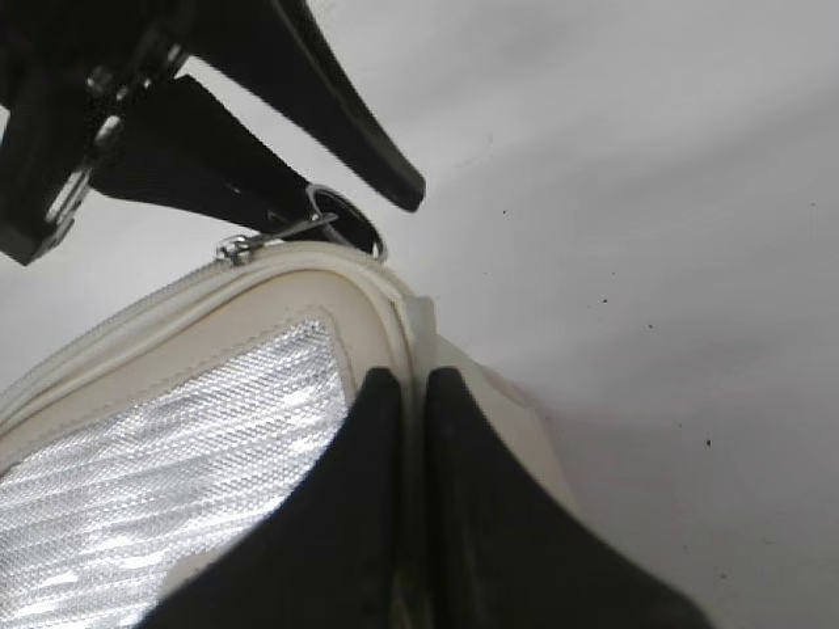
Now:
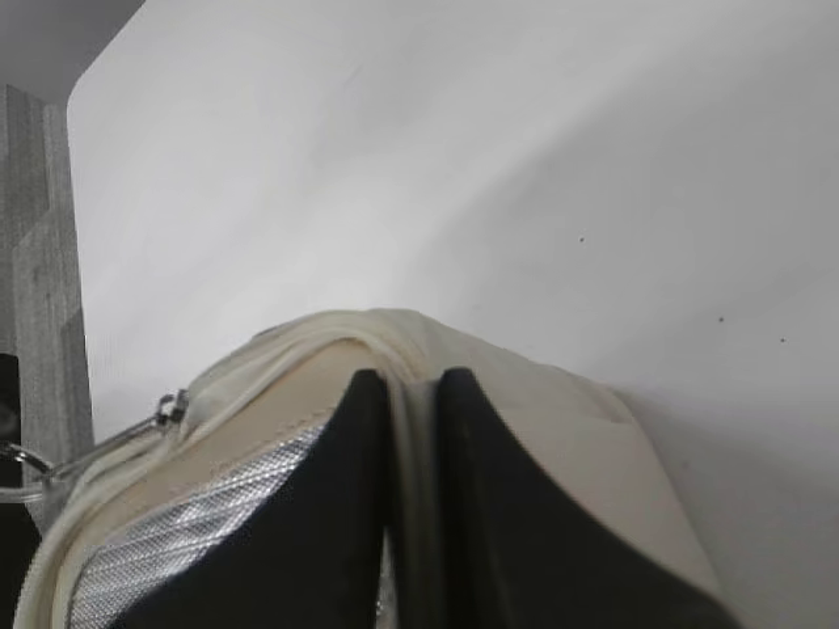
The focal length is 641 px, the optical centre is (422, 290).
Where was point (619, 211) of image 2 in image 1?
[576, 220]
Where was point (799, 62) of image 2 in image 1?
[756, 130]
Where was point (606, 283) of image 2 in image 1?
[550, 281]
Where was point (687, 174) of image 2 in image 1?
[641, 203]
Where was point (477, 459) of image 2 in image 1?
on the gripper
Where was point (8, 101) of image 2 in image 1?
out of view
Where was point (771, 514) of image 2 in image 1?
[643, 501]
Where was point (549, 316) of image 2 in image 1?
[494, 298]
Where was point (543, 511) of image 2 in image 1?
on the gripper
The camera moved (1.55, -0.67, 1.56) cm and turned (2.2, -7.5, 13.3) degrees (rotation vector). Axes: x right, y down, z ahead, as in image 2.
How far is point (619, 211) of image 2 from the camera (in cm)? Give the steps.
Match in image 1: (576, 220)
Lens distortion: small
Corrected for the turn = (576, 220) rotated by (-2.2, 7.5, -13.3) degrees = (648, 198)
Parallax in x = 648 - 619 = 29 px
Pixels from centre = 648 - 422 = 226 px
Depth = (focal length * move right - pixels from centre * move ahead) / parallax = (641 * 1.55 - 226 * 1.56) / 29 = (993.55 - 352.56) / 29 = 640.99 / 29 = 22.1 cm
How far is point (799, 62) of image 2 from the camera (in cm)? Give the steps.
Match in image 1: (756, 130)
Lens distortion: small
Corrected for the turn = (756, 130) rotated by (-2.2, 7.5, -13.3) degrees = (818, 57)
Parallax in x = 818 - 799 = 19 px
Pixels from centre = 818 - 422 = 396 px
Depth = (focal length * move right - pixels from centre * move ahead) / parallax = (641 * 1.55 - 396 * 1.56) / 19 = (993.55 - 617.76) / 19 = 375.79 / 19 = 19.8 cm
